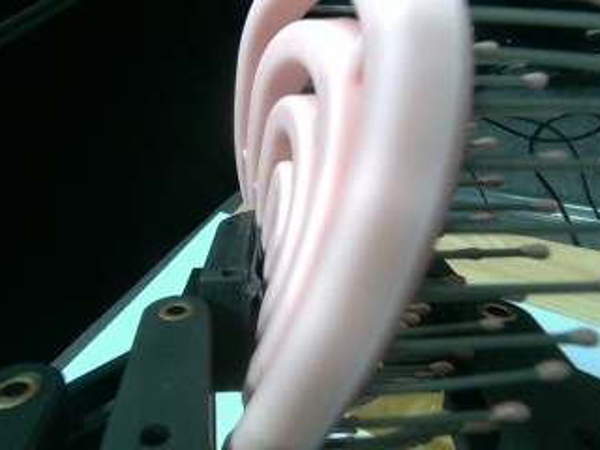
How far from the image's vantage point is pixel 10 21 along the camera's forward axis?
2.913 ft

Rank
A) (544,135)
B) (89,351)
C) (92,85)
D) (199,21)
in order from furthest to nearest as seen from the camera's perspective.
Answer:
(544,135), (199,21), (92,85), (89,351)

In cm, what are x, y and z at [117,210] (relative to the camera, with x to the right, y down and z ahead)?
(-52.8, -4.1, 114.1)

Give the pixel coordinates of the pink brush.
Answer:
[344, 216]

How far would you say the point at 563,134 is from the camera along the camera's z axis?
1.457 m

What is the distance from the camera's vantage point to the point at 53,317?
42.33 inches

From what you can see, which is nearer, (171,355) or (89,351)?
(171,355)

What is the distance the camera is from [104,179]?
1.097 meters

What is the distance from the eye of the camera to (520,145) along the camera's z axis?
59.22 inches

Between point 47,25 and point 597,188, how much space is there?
155.0 cm

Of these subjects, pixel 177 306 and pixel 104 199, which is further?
pixel 104 199

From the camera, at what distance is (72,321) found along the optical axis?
1.117 m

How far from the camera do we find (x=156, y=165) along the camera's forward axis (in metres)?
1.209

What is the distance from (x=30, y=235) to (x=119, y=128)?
36.6cm

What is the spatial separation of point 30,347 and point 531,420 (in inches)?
50.80

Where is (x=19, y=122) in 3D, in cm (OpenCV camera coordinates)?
(-67.4, -24.6, 92.9)

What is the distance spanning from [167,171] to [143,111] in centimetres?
19.2

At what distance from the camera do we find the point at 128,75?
1.096 metres
